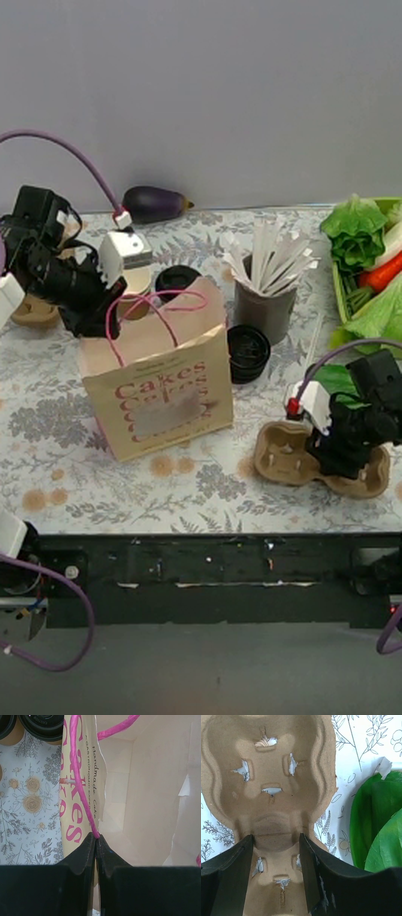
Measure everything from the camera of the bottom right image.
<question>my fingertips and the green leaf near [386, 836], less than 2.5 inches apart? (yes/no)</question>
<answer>no</answer>
